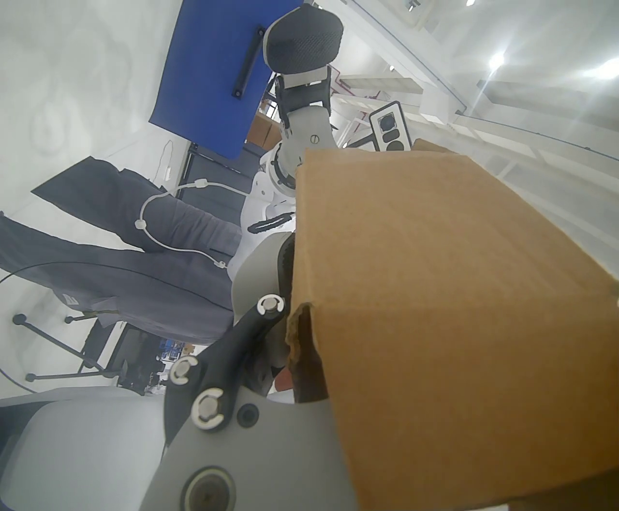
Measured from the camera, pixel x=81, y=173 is 61.4 cm away.
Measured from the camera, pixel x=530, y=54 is 334.6 cm away.
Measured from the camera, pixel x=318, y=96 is 20.3 cm away.
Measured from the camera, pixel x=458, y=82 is 462.9 cm away.
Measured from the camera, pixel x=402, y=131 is 24.4 cm away.
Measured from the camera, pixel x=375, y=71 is 582.0 cm away.
